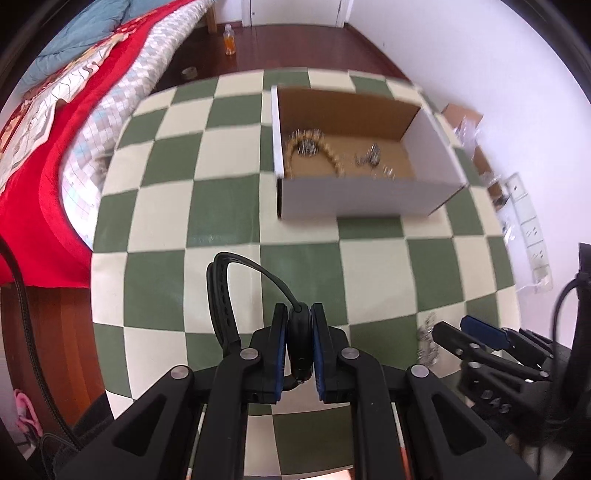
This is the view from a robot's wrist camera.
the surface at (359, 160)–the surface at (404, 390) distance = 23.4 cm
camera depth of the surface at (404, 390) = 6.3 cm
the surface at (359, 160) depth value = 23.7 cm
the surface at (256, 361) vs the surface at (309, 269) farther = the surface at (309, 269)
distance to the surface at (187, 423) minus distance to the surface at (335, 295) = -14.4 cm
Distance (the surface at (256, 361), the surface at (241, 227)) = 14.9 cm
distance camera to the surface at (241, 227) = 20.5 cm
